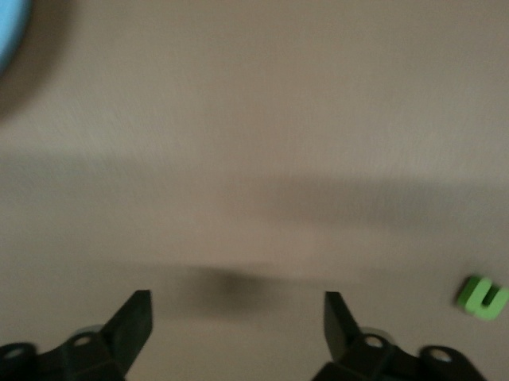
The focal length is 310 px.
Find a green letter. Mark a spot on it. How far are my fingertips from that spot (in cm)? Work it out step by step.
Where the fingertips would meet: at (237, 310), depth: about 16.4 cm
Green letter: at (483, 296), depth: about 19.8 cm
Ahead = object depth - fingertip depth = 19.8 - 16.4 = 3.4 cm
Right of the fingertips: about 15.7 cm
Down from the fingertips: about 0.4 cm
Straight-line distance = sqrt(ahead^2 + right^2 + down^2) = sqrt(3.4^2 + 15.7^2 + 0.4^2) = 16.1 cm
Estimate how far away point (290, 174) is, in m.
0.20
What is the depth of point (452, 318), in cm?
20.7
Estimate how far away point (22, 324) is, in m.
0.20
